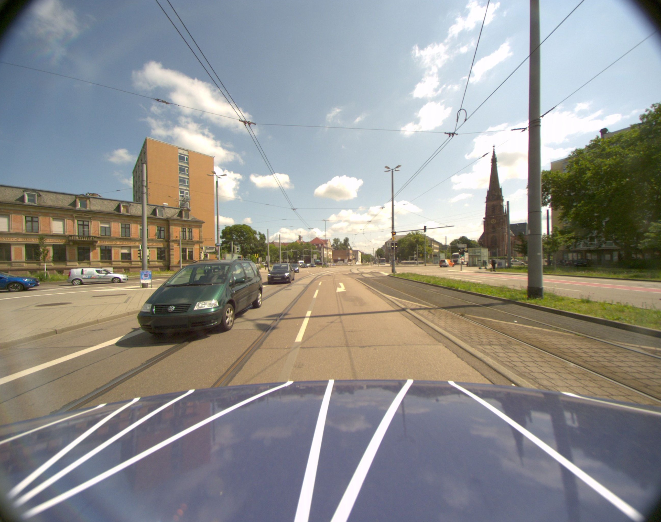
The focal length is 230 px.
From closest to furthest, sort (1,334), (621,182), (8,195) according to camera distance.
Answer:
(1,334) < (621,182) < (8,195)

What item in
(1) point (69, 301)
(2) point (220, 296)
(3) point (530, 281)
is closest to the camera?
(2) point (220, 296)

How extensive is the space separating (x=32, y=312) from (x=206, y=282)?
7312 millimetres

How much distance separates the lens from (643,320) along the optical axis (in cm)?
530

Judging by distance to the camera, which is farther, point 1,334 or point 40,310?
point 40,310

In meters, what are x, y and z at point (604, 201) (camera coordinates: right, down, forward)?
(34.79, -7.54, 29.38)

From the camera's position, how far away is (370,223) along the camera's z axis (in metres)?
23.3

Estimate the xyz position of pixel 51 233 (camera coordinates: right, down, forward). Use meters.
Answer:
(-43.40, -4.19, 36.67)

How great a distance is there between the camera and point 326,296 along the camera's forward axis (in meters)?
11.8

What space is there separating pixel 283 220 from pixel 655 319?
22.8m

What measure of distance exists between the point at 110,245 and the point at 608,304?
5904cm

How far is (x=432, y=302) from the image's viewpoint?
9467 millimetres

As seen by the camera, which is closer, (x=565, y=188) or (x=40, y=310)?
(x=40, y=310)

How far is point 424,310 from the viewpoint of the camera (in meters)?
8.09

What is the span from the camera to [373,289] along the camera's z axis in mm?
14205

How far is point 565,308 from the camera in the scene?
24.2ft

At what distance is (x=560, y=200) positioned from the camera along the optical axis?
124ft

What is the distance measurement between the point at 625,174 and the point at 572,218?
380 inches

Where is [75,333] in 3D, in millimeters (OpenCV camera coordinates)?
(-6706, 1907, 6151)

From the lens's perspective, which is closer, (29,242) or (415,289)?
(415,289)

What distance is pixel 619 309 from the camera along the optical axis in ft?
22.2

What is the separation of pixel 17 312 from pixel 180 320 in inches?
349

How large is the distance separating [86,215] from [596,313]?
5901cm
